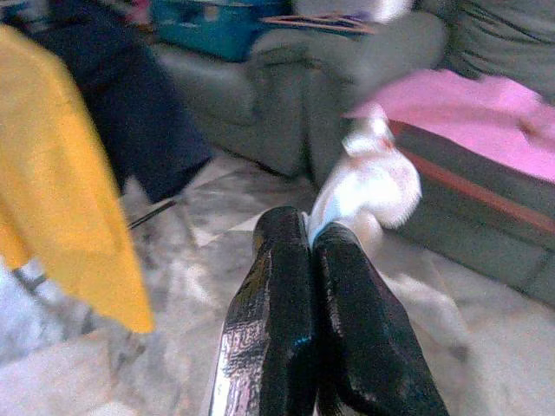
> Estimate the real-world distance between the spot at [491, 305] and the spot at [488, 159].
Around 43.5 centimetres, point to point.
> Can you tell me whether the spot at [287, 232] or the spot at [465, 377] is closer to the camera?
The closer one is the spot at [287, 232].
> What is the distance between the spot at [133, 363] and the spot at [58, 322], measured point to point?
Around 25.9 centimetres.
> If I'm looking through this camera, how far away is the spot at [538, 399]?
About 77.9 centimetres from the camera.
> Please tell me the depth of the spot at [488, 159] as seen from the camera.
Depth: 75.5 centimetres.
